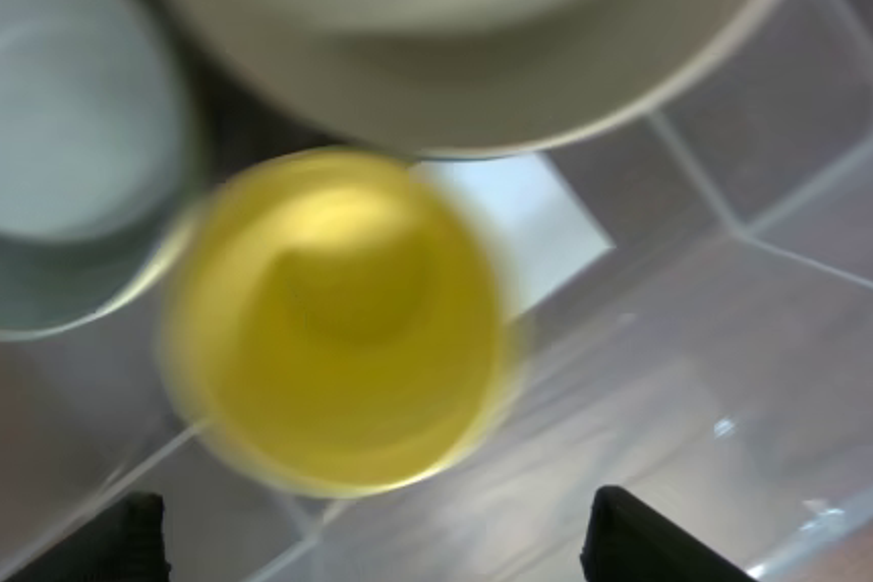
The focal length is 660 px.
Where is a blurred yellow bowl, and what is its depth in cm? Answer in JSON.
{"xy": [338, 320], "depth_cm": 22.3}
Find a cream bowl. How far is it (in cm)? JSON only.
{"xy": [479, 25], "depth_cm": 22.0}
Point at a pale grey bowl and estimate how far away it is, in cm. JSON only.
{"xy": [1, 127], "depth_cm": 24.3}
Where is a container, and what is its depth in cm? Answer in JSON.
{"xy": [782, 391], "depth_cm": 26.3}
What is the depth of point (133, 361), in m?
0.275
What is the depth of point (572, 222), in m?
0.256
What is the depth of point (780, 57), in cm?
24.4
